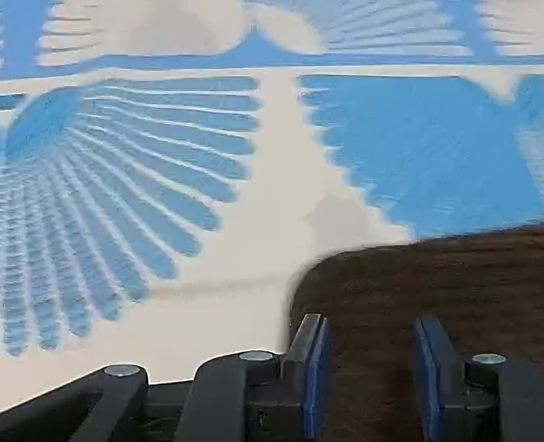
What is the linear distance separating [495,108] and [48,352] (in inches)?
11.36

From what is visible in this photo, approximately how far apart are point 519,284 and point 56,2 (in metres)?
0.32

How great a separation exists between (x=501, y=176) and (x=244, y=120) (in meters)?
0.14

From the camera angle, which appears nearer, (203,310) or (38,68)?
(203,310)

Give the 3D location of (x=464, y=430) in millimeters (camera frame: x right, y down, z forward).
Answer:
(31, 36, 97)

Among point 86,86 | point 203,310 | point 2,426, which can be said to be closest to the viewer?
point 2,426

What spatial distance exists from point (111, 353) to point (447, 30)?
0.995 feet

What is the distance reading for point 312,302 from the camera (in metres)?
0.20

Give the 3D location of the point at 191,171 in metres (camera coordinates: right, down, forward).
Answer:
(-0.040, -0.024, 0.301)

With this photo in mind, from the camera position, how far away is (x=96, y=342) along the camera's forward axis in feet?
0.81

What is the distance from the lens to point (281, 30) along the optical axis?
37.1 cm

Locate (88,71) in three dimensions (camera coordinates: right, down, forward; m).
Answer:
(-0.105, -0.081, 0.329)

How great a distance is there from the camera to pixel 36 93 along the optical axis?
1.033 ft

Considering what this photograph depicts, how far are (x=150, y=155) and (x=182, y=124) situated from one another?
0.03m

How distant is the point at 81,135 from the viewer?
0.995 feet

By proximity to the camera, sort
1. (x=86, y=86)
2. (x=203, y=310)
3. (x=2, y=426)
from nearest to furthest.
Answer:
(x=2, y=426), (x=203, y=310), (x=86, y=86)

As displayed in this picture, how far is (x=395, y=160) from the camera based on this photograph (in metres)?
0.33

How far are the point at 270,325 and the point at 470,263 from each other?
0.09 m

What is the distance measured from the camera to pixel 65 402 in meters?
0.09

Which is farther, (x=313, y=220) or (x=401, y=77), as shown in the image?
(x=401, y=77)

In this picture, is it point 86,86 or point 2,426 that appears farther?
point 86,86

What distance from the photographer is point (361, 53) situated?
1.216ft

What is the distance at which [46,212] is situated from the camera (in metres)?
0.28
